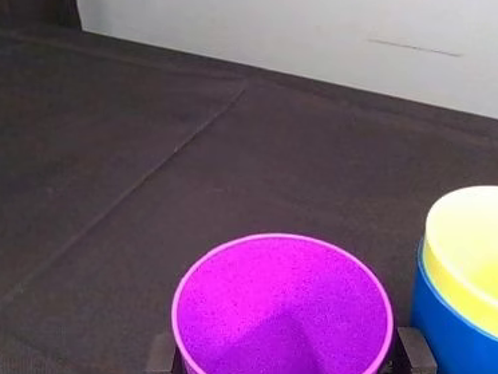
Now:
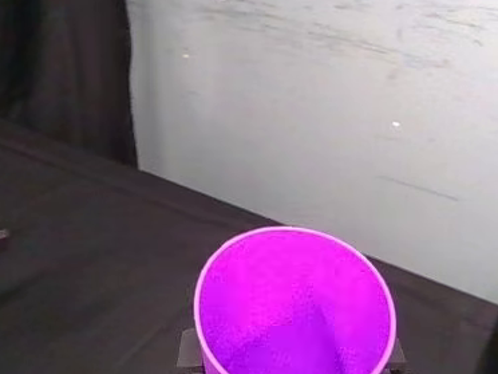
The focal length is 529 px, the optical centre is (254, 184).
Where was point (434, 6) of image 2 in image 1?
out of view
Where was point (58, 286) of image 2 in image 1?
[2, 144]
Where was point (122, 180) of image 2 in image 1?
[66, 42]
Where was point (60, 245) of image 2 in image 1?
[0, 106]
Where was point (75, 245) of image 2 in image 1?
[20, 104]
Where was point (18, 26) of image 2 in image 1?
out of view
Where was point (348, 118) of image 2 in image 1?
out of view
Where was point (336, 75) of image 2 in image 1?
out of view
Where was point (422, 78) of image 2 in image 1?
out of view
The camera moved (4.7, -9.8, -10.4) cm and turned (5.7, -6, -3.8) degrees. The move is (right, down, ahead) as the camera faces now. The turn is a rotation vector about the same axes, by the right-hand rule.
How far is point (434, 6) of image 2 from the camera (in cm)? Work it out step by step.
Same point in image 1: out of view, so can't triangulate
Estimated depth ≈ 66.0 cm
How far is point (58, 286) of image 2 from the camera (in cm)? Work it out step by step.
Same point in image 1: (2, 144)
Lens distortion: small
Without the rotation = (2, 144) rotated by (-5.7, 6, 3.8) degrees = (69, 183)
Shift in y = 183 − 286 = -103 px
Pixels from centre = 183 − 184 = -1 px
Depth = (focal length × move down − pixels from centre × move ahead) ÷ shift = (529 × (-9.8) − (-1) × (-10.4)) ÷ (-103) = (-5184.2 − 10.4) ÷ (-103) = -5194.6 ÷ (-103) = 50.4 cm
